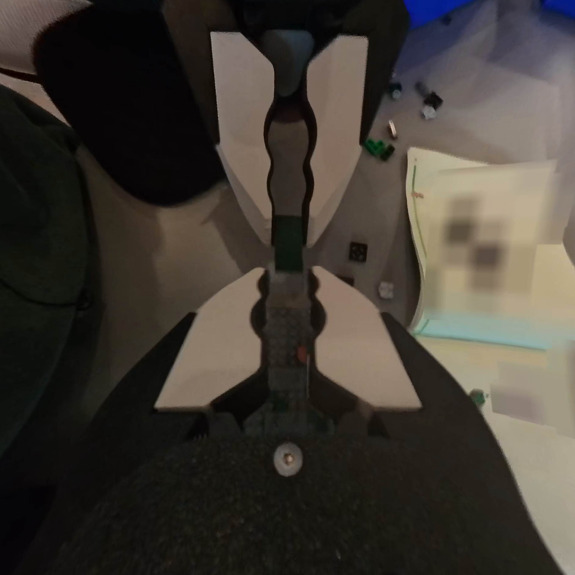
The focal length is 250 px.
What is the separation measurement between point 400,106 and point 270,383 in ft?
1.00

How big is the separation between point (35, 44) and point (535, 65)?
20.40 inches

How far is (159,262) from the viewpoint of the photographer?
0.660ft

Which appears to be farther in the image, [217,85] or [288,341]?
[288,341]

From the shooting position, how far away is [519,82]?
28.8 cm

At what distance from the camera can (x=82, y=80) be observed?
197mm

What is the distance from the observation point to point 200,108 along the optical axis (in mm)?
109

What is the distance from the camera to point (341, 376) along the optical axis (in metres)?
0.07

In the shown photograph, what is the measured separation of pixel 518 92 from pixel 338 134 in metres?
0.34

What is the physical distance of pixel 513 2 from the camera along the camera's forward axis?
307mm

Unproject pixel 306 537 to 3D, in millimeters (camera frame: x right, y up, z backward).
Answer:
(3, -41, -40)

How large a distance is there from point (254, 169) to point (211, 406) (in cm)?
10.5

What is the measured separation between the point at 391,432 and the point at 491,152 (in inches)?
13.44

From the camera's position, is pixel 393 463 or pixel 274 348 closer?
pixel 393 463

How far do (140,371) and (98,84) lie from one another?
252 mm

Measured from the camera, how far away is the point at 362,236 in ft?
0.76

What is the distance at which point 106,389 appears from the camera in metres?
0.18

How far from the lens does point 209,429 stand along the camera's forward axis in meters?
0.07

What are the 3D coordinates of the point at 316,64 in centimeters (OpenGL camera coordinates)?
(1.3, 9.7, -10.6)

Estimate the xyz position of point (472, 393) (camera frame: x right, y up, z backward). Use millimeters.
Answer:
(163, -94, -217)

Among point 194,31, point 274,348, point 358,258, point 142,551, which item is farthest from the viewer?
point 358,258

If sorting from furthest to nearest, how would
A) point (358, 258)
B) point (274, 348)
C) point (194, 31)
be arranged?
1. point (358, 258)
2. point (274, 348)
3. point (194, 31)

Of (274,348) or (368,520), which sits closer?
(368,520)
